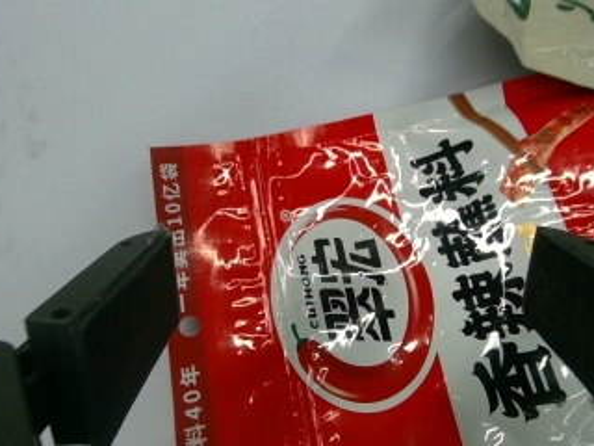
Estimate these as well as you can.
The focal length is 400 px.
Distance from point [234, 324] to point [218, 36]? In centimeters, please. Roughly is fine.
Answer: 16 centimeters
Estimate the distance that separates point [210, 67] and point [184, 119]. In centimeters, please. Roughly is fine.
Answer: 3 centimeters
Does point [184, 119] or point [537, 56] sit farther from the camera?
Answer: Point [184, 119]
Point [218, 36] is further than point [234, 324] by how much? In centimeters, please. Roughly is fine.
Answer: 6 centimeters
